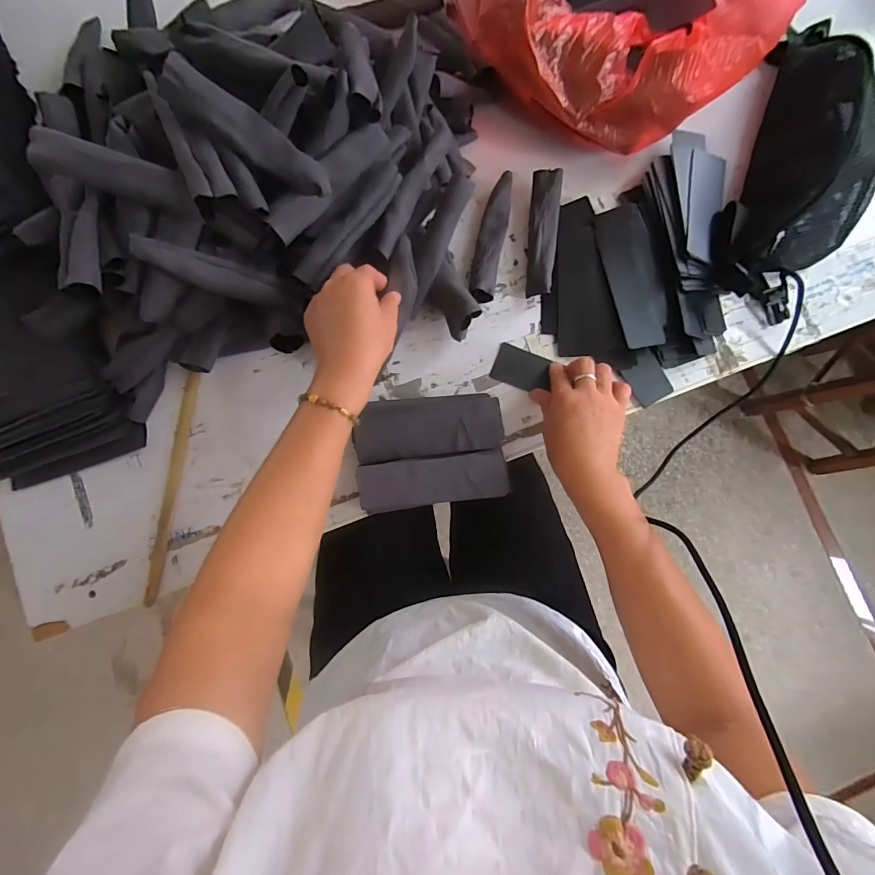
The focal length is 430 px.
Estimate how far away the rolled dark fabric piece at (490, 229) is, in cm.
50.0
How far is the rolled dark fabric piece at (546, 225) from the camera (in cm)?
49.8
